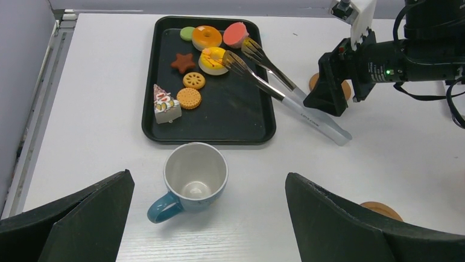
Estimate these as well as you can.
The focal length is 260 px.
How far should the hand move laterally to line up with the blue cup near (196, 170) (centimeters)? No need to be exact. Roughly 3 cm to the left for the blue cup near (196, 170).
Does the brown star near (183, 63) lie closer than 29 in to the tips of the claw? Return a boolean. true
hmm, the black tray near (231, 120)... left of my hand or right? Right, no doubt.
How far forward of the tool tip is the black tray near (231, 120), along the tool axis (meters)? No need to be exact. About 0.27 m, forward only.
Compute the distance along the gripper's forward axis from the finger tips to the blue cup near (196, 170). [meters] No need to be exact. Approximately 0.14 m.
